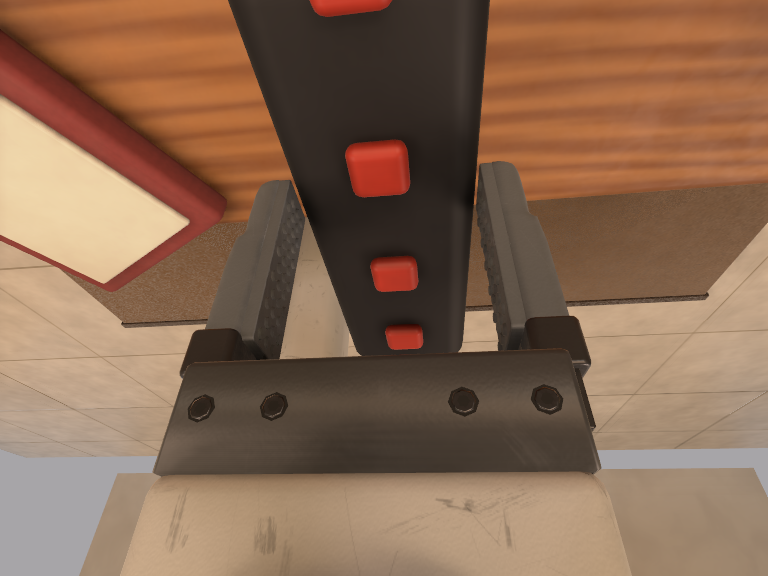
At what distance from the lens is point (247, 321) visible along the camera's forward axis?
0.093 metres

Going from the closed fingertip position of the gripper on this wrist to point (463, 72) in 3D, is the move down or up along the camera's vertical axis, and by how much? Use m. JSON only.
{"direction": "up", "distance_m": 0.018}

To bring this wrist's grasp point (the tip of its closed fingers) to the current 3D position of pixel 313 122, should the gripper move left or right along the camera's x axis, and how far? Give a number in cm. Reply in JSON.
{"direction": "left", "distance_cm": 1.8}

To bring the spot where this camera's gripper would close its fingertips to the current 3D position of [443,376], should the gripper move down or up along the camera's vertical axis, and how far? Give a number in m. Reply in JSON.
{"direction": "down", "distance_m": 0.044}

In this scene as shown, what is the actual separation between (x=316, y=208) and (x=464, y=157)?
46mm

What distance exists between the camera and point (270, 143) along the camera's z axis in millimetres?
381

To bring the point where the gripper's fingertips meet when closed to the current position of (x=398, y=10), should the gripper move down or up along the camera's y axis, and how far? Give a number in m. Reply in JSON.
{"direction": "up", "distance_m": 0.025}

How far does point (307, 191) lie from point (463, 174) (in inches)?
1.77

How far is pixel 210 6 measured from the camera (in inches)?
11.49

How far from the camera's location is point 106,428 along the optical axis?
2.598 m

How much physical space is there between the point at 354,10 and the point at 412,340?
12.6 cm

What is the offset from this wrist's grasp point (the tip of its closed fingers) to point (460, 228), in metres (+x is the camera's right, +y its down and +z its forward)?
(0.024, 0.011, 0.004)

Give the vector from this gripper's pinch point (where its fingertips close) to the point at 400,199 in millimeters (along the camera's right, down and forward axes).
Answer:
(4, 4, -7)

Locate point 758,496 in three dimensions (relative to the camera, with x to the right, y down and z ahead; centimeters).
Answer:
(273.4, 152.2, 299.4)

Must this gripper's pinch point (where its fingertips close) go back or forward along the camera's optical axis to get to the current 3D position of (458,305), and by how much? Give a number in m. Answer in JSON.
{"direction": "forward", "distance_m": 0.041}

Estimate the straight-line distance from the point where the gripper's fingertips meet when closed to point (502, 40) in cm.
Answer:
25.3

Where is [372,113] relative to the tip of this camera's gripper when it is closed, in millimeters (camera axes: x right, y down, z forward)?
(-3, -12, -28)

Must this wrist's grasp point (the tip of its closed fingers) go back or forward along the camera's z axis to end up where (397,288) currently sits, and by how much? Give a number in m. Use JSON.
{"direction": "forward", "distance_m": 0.019}

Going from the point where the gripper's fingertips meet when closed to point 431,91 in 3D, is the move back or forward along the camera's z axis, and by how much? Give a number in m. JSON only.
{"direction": "back", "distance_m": 0.033}

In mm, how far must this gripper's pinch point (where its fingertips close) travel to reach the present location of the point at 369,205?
8
